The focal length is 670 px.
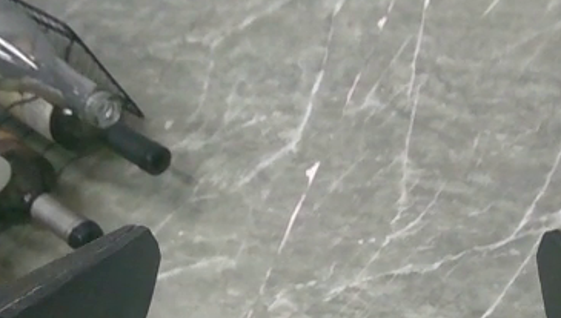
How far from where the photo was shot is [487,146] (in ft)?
1.968

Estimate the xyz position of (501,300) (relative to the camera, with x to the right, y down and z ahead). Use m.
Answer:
(0.178, 0.114, 0.520)

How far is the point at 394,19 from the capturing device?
0.719 meters

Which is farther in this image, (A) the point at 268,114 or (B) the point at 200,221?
(A) the point at 268,114

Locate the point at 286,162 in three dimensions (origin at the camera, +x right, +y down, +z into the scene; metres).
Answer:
(0.008, 0.003, 0.657)

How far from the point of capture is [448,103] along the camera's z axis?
63.9 centimetres

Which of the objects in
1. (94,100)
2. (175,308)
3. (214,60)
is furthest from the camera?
(214,60)

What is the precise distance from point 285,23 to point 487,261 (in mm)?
366

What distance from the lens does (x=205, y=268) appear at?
2.027ft

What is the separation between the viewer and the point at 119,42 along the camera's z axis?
0.824 meters

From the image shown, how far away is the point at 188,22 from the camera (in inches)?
31.85

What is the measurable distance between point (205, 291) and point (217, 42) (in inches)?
11.96

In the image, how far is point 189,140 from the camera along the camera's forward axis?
70.8 centimetres

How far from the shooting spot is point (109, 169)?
0.715 m

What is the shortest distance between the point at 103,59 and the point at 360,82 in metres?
0.318

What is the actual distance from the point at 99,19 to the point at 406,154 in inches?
17.67

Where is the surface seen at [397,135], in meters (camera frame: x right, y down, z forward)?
(0.114, -0.022, 0.636)

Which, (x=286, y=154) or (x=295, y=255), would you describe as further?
(x=286, y=154)

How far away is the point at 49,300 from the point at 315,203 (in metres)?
0.518

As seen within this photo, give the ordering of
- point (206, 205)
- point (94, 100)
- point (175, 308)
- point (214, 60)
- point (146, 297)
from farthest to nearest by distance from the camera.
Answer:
point (214, 60) → point (206, 205) → point (175, 308) → point (94, 100) → point (146, 297)

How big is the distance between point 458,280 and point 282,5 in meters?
0.396

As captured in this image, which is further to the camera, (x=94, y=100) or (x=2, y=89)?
(x=2, y=89)

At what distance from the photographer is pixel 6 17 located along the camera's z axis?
0.636m
